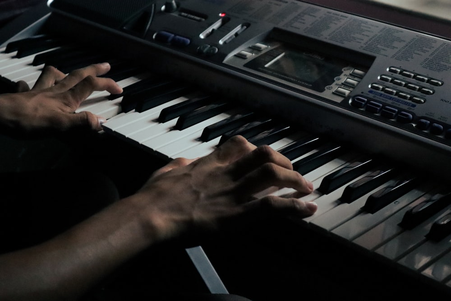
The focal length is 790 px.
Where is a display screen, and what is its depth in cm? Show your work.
Position in the image: (299, 67)
Opposite edges: (245, 64), (341, 73)
Size in the image = sqrt((341 - 245)^2 + (73 - 64)^2) = 96 px
True size ≈ 11.6 cm
Depth = focal length * true size / size in the image = 790 * 11.6 / 96 = 95.5 cm
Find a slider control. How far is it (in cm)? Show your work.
Position in the image: (214, 27)
Opposite edges: (200, 37), (228, 17)
Size in the image = sqrt((228 - 200)^2 + (37 - 17)^2) = 34 px
True size ≈ 4.6 cm
Depth = focal length * true size / size in the image = 790 * 4.6 / 34 = 106.9 cm
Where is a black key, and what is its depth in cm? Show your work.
Position in the image: (345, 175)
Opposite edges: (318, 190), (373, 160)
Size in the image = sqrt((373 - 318)^2 + (190 - 160)^2) = 63 px
True size ≈ 6.5 cm
Depth = focal length * true size / size in the image = 790 * 6.5 / 63 = 81.5 cm
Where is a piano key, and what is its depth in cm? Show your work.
Position in the image: (378, 215)
Opposite edges: (338, 235), (430, 187)
Size in the image = sqrt((430 - 338)^2 + (235 - 187)^2) = 104 px
True size ≈ 10.0 cm
Depth = focal length * true size / size in the image = 790 * 10.0 / 104 = 76.0 cm
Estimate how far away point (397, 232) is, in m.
0.73
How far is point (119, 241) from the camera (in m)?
0.74
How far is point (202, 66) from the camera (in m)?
1.00
